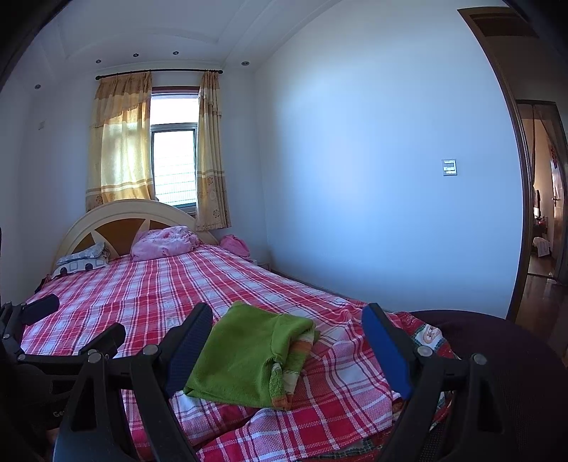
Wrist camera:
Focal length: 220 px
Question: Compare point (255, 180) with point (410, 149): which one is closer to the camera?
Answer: Point (410, 149)

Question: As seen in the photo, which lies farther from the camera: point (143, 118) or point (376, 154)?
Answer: Point (143, 118)

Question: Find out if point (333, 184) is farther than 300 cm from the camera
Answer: No

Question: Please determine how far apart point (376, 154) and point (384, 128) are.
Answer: 19 cm

